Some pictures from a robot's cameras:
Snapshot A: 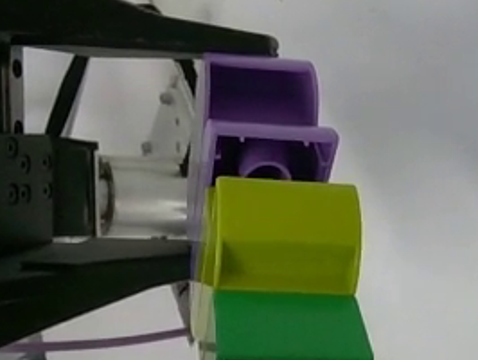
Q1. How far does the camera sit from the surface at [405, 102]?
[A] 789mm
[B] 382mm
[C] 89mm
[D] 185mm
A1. [B]

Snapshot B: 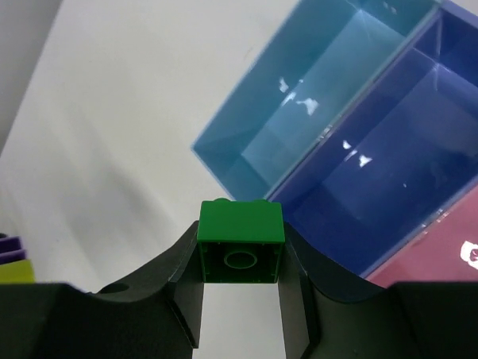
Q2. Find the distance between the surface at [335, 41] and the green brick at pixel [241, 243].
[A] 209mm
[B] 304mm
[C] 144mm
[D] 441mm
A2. [A]

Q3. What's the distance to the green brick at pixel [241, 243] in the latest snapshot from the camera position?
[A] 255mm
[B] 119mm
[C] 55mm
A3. [B]

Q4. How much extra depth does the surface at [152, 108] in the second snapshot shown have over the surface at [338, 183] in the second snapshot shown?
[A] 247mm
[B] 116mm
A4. [B]

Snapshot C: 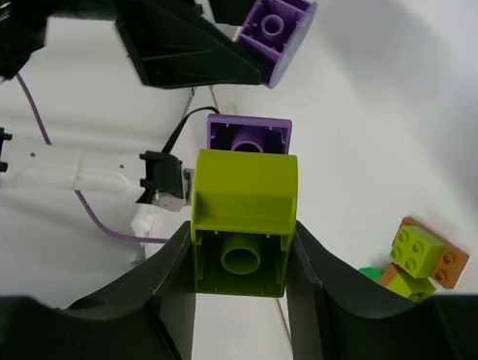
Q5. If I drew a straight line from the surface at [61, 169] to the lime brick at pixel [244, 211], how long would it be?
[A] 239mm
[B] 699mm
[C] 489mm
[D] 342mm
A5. [C]

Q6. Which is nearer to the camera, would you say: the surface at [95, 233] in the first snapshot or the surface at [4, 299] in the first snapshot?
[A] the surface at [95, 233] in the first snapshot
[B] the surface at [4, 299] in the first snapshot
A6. [B]

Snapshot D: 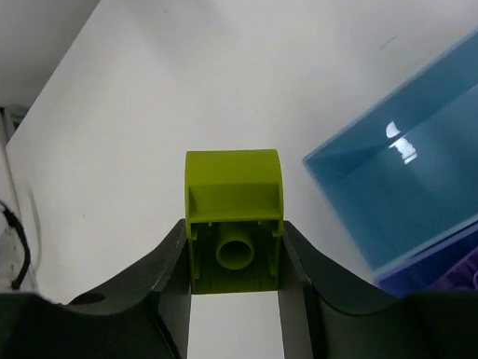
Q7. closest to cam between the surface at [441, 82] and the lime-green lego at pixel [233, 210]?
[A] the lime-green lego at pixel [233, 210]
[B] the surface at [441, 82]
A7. [A]

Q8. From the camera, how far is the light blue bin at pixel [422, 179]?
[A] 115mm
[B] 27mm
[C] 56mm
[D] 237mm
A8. [D]

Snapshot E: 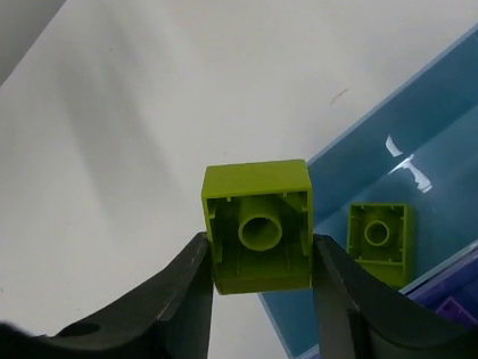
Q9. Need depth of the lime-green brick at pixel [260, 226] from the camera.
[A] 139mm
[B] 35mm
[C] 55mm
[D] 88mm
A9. [A]

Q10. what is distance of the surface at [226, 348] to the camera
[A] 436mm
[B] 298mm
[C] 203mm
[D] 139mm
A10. [B]

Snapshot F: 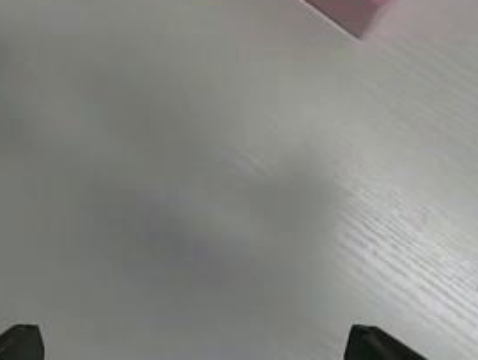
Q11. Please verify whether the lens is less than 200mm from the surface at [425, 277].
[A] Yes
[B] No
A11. [B]

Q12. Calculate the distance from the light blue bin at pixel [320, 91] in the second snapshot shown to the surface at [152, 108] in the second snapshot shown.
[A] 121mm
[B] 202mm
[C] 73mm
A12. [B]

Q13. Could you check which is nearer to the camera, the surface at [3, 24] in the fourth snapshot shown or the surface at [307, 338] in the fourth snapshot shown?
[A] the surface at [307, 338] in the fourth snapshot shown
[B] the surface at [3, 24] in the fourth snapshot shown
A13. [A]

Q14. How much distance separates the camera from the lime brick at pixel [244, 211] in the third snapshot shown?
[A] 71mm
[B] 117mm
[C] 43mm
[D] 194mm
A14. [B]

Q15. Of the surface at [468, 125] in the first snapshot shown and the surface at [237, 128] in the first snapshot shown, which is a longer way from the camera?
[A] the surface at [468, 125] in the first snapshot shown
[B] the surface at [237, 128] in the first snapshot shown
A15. [A]

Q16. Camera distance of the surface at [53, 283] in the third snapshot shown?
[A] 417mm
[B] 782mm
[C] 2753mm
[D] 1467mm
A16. [D]

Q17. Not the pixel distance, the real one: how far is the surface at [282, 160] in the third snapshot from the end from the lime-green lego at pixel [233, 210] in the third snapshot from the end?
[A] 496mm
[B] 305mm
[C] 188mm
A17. [C]

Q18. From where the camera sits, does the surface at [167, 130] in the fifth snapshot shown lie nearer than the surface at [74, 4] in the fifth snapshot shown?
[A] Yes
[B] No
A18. [A]

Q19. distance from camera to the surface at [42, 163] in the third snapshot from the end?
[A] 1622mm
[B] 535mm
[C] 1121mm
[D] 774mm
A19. [B]

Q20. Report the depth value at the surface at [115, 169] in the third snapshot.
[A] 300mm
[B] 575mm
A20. [B]

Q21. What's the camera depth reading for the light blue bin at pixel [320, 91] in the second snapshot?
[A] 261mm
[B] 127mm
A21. [A]

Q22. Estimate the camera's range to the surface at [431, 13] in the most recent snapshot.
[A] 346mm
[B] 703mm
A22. [A]

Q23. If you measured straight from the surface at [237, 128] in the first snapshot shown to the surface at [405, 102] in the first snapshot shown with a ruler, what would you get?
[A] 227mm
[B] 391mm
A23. [A]

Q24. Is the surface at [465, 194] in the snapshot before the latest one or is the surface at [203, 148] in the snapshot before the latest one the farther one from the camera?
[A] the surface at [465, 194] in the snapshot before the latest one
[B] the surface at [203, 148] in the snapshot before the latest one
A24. [B]

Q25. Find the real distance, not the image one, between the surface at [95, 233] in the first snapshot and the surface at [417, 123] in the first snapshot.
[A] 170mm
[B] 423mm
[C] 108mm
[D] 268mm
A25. [D]

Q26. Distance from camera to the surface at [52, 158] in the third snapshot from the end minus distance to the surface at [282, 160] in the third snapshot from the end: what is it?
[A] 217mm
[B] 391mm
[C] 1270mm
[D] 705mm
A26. [A]

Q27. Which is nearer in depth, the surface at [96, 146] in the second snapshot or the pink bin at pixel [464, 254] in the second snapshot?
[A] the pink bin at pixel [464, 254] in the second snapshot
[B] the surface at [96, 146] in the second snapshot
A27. [A]

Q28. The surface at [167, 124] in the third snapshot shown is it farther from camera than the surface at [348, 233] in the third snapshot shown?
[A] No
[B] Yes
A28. [B]

